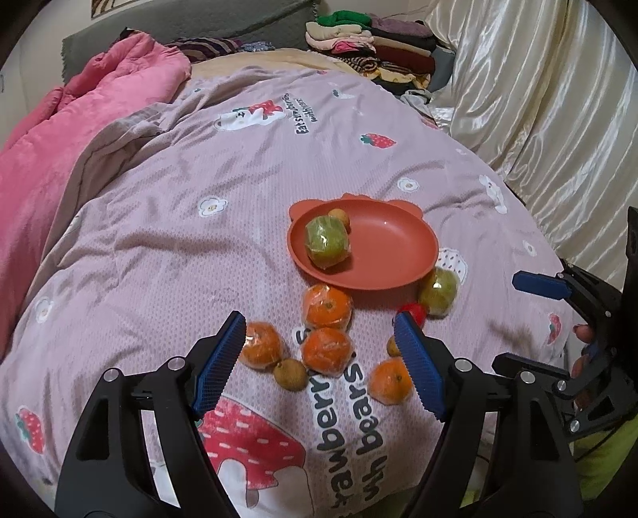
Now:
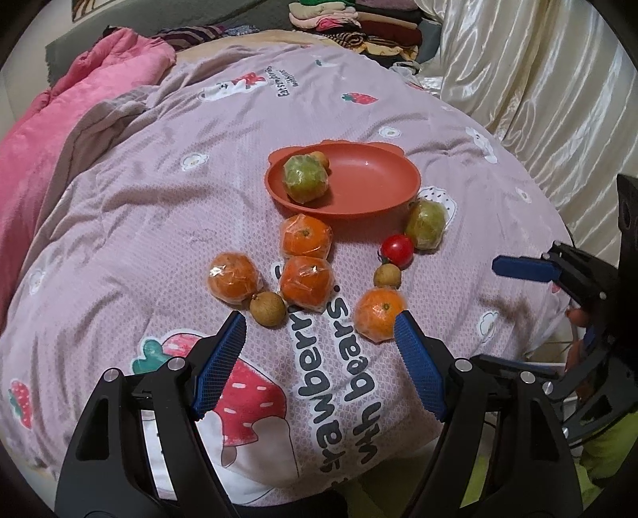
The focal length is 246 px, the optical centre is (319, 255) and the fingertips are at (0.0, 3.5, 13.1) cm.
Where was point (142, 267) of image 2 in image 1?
[162, 322]
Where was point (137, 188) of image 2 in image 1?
[153, 233]
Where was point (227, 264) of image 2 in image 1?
[255, 336]
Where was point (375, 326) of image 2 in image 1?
[388, 395]
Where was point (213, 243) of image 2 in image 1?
[235, 305]
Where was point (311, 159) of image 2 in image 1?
[335, 224]
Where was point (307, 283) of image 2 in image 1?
[330, 356]
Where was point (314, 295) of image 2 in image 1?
[335, 366]
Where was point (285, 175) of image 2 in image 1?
[308, 239]
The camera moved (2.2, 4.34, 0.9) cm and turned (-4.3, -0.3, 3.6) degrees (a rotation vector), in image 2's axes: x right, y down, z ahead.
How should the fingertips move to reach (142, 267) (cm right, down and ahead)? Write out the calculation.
Same point in image 1: (162, 322)
Lens distortion: too large to triangulate
Estimated depth ≈ 17.6 cm
Right of the camera ≈ -15.6 cm
Down from the camera ≈ 1.1 cm
From the fingertips = (right, down, depth) - fingertips = (-15.6, 1.1, 17.6) - (0.0, 3.5, 13.1) = (-15.6, -2.4, 4.5) cm
Would closing now pinch that exact spot? no
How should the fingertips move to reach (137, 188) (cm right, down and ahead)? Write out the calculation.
Same point in image 1: (153, 233)
Lens distortion: too large to triangulate
Estimated depth ≈ 20.4 cm
Right of the camera ≈ -19.5 cm
Down from the camera ≈ -7.2 cm
From the fingertips = (right, down, depth) - fingertips = (-19.5, -7.2, 20.4) - (0.0, 3.5, 13.1) = (-19.5, -10.7, 7.3) cm
Would closing now pinch that exact spot? no
